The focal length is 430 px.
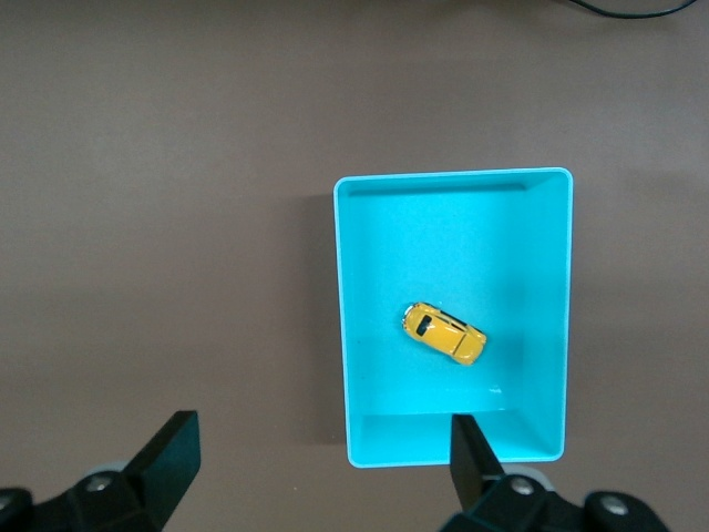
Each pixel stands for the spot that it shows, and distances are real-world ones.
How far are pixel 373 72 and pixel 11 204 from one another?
19.33 inches

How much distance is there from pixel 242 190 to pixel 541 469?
21.44 inches

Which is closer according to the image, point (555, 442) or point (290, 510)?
point (555, 442)

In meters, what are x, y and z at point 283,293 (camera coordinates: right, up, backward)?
(-0.096, -0.033, -0.554)

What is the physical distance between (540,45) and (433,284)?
31.5 centimetres

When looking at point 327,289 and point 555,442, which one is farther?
point 327,289

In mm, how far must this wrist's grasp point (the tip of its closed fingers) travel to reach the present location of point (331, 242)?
393

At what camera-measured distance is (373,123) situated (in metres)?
0.526

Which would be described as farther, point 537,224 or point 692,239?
point 692,239

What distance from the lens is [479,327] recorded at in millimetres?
556

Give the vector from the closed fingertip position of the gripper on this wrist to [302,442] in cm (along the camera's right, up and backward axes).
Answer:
(-6.3, -17.8, -41.6)

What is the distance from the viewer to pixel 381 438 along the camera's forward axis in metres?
0.522

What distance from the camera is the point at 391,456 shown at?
19.09 inches

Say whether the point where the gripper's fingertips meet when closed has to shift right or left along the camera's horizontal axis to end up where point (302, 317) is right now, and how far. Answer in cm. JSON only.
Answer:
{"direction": "left", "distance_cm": 6.0}

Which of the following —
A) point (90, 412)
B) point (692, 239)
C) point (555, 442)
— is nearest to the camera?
point (555, 442)

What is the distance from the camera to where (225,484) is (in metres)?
0.589

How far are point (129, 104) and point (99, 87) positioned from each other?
0.138 feet

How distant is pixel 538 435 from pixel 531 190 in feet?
0.958

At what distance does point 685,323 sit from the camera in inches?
21.62

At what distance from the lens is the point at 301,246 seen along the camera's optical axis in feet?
1.793

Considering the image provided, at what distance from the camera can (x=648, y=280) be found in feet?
1.783

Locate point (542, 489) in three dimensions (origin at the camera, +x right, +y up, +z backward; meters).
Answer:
(0.045, -0.054, -0.104)

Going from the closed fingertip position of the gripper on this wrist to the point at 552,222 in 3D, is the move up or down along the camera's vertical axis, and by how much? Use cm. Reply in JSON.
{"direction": "up", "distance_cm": 10.9}

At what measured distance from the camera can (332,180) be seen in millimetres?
535

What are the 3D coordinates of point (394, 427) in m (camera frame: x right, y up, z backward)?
(0.048, -0.203, -0.543)

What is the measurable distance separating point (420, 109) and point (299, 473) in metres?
0.505

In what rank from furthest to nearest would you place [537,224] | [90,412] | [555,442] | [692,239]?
[90,412], [692,239], [537,224], [555,442]
